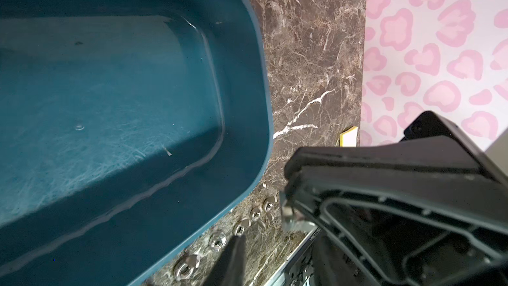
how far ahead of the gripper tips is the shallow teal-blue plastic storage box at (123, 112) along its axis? approx. 3.5 inches
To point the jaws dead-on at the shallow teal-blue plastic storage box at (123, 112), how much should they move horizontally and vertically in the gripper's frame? left: 4.7 inches and up: 0.8 inches
